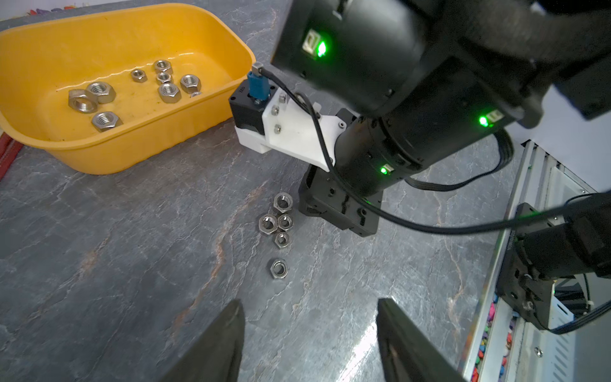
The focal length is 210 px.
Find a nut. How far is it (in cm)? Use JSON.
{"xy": [81, 102], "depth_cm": 25.2}
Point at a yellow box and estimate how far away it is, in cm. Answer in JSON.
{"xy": [58, 54], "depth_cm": 24.6}
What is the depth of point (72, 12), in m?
0.332
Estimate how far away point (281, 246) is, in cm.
24.5
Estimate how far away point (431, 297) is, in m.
0.267
